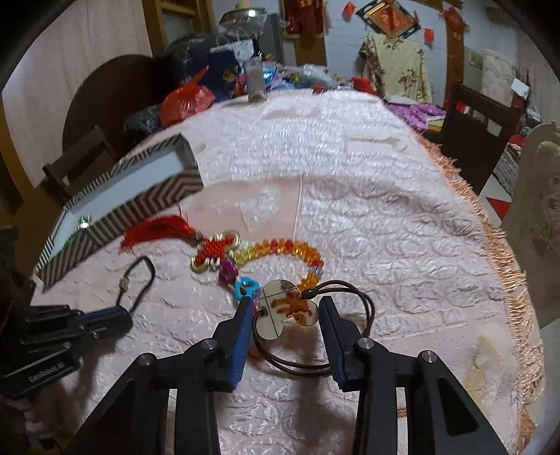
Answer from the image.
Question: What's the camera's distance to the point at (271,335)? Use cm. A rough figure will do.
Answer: 11 cm

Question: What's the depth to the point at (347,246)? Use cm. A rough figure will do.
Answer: 18 cm

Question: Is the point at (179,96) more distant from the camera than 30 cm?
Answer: yes

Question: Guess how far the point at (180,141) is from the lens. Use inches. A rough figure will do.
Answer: 15 in

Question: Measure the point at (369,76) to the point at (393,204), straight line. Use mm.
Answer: 2856 mm

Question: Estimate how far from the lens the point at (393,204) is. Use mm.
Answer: 199 mm

